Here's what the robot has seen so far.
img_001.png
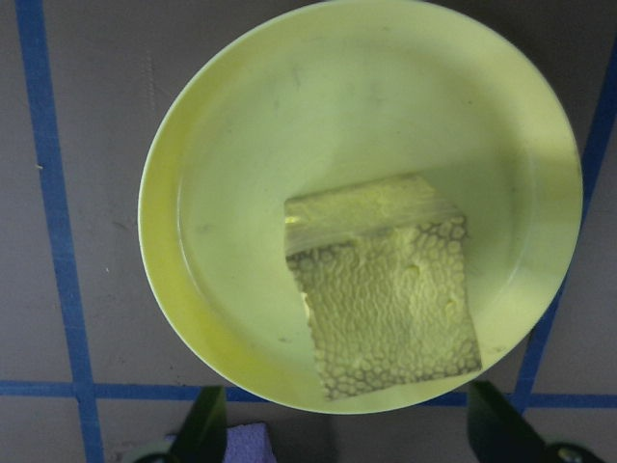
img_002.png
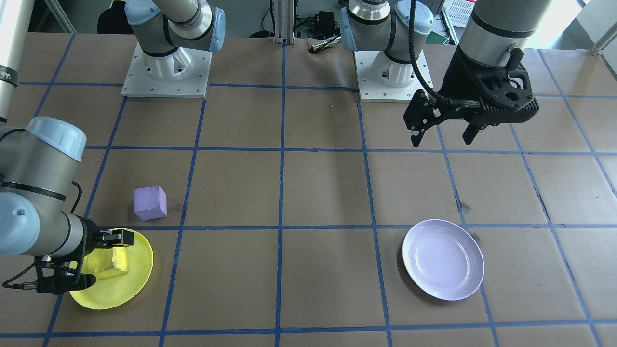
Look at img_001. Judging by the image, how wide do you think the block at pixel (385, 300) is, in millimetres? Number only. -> 55
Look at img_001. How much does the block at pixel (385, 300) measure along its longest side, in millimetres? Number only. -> 83
